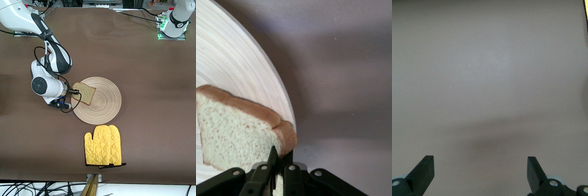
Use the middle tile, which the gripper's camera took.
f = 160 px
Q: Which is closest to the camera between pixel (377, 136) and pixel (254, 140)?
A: pixel (254, 140)
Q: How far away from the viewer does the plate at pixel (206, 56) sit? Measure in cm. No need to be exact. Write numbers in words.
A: seventeen centimetres
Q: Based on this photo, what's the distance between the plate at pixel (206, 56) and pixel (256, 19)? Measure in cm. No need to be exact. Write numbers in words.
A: six centimetres
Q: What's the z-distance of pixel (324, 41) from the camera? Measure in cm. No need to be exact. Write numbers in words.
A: fifteen centimetres
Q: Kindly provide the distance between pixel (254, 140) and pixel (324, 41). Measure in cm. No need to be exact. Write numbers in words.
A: twelve centimetres
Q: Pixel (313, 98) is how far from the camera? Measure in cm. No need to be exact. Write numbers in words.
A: eighteen centimetres
